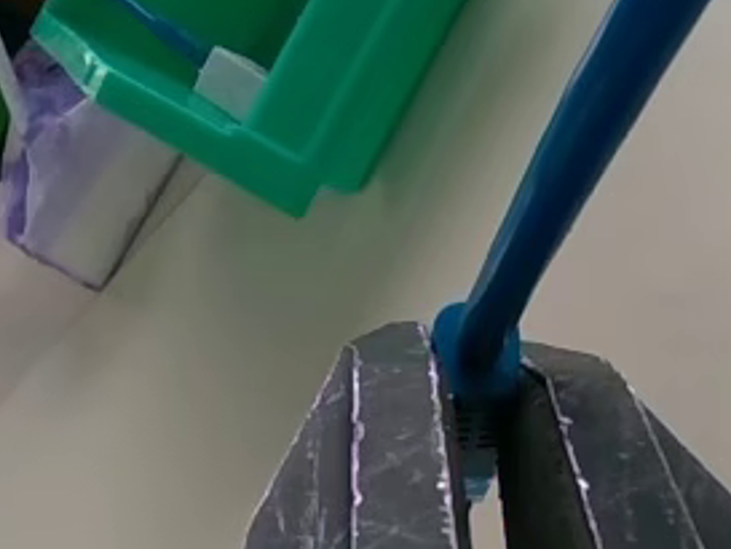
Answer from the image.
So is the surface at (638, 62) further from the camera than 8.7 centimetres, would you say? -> no
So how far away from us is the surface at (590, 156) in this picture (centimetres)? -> 7.1 centimetres
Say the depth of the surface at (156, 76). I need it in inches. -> 14.4 inches
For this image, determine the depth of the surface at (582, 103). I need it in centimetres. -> 7.0 centimetres
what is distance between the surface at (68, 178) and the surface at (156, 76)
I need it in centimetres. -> 7.3 centimetres
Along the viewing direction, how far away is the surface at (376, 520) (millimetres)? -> 66 millimetres
